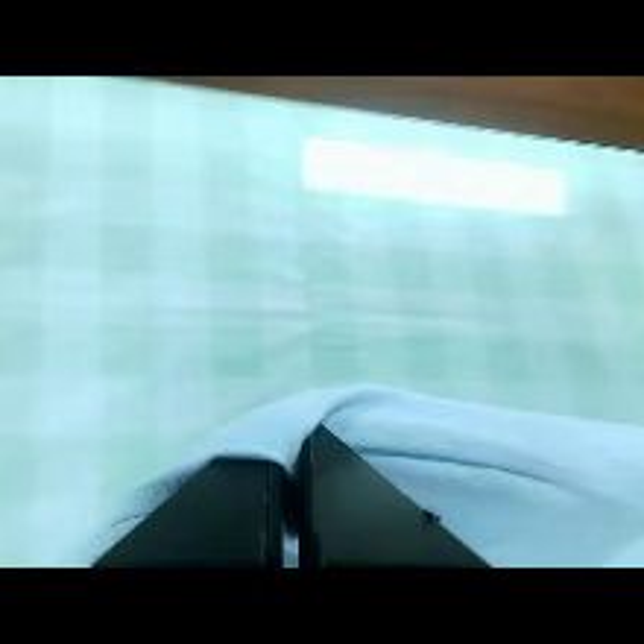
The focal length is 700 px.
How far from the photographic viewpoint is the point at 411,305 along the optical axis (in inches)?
22.92

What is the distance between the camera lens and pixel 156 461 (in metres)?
0.459

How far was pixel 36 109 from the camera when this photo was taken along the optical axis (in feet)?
1.727

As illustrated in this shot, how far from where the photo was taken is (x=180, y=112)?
572 millimetres

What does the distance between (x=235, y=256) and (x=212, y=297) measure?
4.1cm

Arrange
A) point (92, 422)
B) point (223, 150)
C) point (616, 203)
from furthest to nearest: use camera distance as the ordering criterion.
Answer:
point (616, 203) > point (223, 150) > point (92, 422)

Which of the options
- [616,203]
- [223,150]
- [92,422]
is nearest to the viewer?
[92,422]

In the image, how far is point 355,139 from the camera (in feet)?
2.064

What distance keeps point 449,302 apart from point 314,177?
15.6 cm

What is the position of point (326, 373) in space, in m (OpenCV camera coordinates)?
(0.003, 0.039, 0.531)

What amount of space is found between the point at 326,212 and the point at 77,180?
0.198m

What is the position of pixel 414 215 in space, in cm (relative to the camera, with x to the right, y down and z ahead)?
(8.1, -9.4, 62.2)

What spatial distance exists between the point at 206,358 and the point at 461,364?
0.212m

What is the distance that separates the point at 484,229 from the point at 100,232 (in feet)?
1.108

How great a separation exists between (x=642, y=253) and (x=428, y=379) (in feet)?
0.980

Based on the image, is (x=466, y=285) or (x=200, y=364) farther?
(x=466, y=285)

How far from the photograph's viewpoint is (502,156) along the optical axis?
2.266ft

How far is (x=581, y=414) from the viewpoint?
23.80 inches

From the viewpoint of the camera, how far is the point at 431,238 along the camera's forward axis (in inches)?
24.34

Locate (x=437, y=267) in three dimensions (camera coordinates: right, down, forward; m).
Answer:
(0.099, -0.046, 0.607)

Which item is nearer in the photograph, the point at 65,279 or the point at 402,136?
the point at 65,279

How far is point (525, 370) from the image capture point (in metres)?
0.601

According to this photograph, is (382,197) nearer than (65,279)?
No
